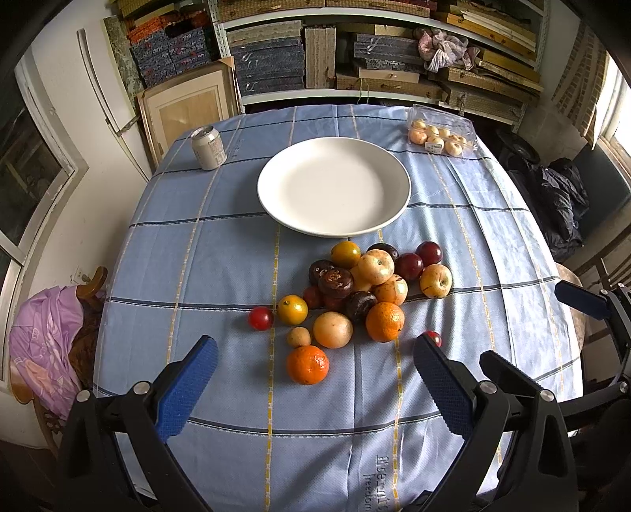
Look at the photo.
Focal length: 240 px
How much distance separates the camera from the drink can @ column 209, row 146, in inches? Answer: 16.4in
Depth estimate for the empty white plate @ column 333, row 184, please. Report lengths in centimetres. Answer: 40.9cm
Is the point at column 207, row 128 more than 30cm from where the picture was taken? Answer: yes
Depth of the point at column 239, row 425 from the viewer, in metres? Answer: 0.241m
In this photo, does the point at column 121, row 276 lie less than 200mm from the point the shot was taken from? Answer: no
